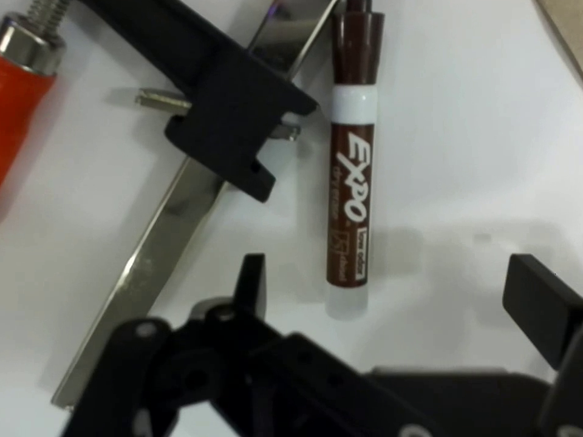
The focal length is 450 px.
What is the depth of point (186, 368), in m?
0.112
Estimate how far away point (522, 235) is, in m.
0.181
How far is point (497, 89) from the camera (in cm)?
16.2
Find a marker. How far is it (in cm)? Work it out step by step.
Position in the image: (357, 23)
Edge pixels: (330, 158), (372, 160)
Size in pixels = √((372 - 330)² + (160 - 158)²) = 42 px
Physical size ≈ 1.4 cm
Distance = focal length · physical size / size in pixels = 450 · 1.4 / 42 = 15.0 cm
